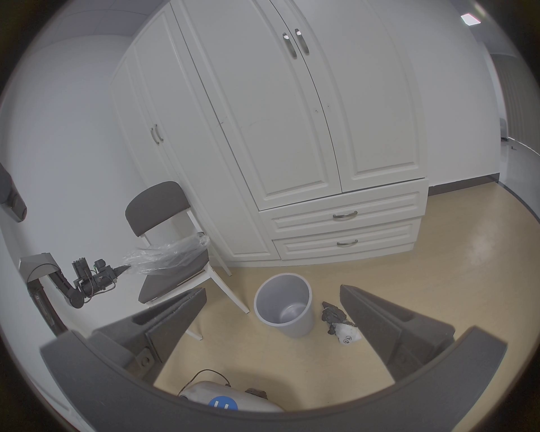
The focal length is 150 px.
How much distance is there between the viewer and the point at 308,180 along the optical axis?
58.2 centimetres

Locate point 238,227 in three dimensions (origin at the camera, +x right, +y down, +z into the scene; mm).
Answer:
(-179, 62, 829)

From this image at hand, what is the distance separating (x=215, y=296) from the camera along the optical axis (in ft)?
2.973

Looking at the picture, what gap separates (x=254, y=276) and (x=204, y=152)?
815 millimetres

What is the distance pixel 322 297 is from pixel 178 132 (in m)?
1.100

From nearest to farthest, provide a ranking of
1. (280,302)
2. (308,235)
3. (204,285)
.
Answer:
(280,302) < (308,235) < (204,285)

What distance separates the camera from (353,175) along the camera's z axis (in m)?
0.518

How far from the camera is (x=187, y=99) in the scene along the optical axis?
492 millimetres

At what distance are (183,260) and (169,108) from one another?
2.391 ft

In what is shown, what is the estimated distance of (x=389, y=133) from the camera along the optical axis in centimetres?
39.1

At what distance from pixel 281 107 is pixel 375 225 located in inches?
25.38

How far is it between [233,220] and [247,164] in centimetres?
34.1

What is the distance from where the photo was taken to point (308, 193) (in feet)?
1.991

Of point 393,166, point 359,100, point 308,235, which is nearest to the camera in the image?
point 359,100

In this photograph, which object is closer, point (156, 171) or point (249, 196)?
point (249, 196)

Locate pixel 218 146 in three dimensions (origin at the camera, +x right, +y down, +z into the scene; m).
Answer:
(-0.227, -0.310, 0.591)

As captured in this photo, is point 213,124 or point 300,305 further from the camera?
point 300,305

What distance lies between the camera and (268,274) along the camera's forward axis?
92.9 centimetres

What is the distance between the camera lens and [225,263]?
1.104 meters

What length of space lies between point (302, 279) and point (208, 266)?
38.5 cm

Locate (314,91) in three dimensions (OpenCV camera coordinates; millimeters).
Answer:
(151, -427, 393)

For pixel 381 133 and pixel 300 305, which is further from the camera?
pixel 300 305

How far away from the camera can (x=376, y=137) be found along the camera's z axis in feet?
1.363
